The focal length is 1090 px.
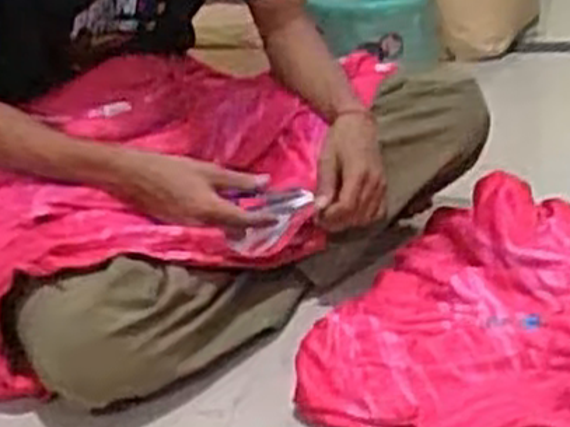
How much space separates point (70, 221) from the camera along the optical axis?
3.865 feet

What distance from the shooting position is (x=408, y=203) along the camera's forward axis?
4.331ft

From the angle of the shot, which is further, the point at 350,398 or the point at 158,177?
the point at 158,177

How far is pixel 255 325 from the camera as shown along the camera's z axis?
1.187m

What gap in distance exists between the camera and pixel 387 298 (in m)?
1.180

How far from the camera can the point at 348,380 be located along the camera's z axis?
1033 millimetres

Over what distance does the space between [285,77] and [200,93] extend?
4.66 inches

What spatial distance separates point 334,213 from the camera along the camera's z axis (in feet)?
3.990

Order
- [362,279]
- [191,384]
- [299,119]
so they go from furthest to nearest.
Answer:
[299,119] > [362,279] > [191,384]

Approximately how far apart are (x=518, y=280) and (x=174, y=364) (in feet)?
1.246

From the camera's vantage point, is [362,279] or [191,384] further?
[362,279]

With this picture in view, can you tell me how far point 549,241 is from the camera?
49.82 inches

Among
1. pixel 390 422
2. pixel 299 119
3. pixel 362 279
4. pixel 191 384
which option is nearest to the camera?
pixel 390 422

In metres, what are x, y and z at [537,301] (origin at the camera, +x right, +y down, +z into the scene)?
(0.266, 0.093, 1.139)

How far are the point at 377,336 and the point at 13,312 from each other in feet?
1.157

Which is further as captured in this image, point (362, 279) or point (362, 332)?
point (362, 279)

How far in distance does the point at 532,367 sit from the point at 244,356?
0.305 metres

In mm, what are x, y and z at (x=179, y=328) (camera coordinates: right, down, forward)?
(-100, 110, 1057)

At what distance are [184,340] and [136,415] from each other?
88 mm

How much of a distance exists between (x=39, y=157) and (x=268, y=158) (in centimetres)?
27.0

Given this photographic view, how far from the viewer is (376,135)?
4.404 ft

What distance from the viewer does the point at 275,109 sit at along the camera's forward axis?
4.704 ft

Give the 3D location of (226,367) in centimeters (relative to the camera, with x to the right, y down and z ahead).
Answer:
(-5.9, 15.8, 112.7)
